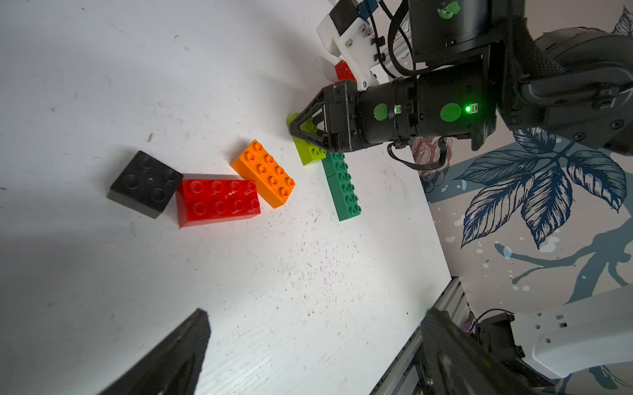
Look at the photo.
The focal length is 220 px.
**If I'm looking through this camera, how far away is pixel [216, 70], in centimeters? No need to be exact. Say it as you would aloud.**
twenty-four centimetres

**If I'm looking through this camera, how far away is pixel [533, 130], in centimeters? No need to be exact. Say it as you would aloud.**
fifty-four centimetres

**If I'm looking through this camera, how far away is pixel [216, 97], in centimeters? No need to be exact. Say it as you would aloud.**
twenty-three centimetres

**If I'm looking through this camera, how far away is pixel [103, 242], in centimeters? No need to be exact. Say it as you would aloud.**
fourteen centimetres

**If I'm looking through this camera, how far away is pixel [142, 293], in centimeters? No need to be exact. Say it as you would aloud.**
fifteen centimetres

